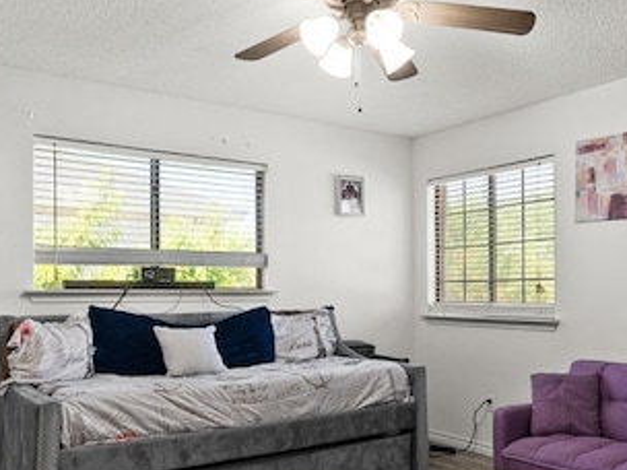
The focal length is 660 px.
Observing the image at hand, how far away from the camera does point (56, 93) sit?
13.3 feet

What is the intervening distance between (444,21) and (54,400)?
7.28 feet

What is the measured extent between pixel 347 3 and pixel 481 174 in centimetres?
267

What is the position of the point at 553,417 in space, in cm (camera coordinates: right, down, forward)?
(135, 102, 355)

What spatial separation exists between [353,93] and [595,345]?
2222mm

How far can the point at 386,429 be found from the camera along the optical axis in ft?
12.6

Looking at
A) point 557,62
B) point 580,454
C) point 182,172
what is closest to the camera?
point 580,454

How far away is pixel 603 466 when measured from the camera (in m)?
3.01

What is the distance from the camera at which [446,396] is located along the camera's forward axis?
16.5 ft

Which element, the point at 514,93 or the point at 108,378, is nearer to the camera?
the point at 108,378

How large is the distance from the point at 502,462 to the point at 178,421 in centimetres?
175

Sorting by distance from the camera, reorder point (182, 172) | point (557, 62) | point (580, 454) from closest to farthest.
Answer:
point (580, 454) < point (557, 62) < point (182, 172)

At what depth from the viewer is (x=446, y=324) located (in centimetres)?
513

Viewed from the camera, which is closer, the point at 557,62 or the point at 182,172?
the point at 557,62

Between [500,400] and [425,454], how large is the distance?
944 millimetres

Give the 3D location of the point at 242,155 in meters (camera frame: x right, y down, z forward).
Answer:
(-0.49, -0.54, 4.73)

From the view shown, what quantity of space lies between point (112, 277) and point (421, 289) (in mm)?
2478

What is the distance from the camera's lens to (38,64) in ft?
12.8

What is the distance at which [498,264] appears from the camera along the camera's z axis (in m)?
4.85

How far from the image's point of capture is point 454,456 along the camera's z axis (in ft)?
15.2

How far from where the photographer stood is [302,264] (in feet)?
16.1

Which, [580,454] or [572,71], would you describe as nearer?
[580,454]

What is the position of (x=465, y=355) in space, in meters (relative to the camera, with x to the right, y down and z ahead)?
(1.16, 0.93, 4.92)
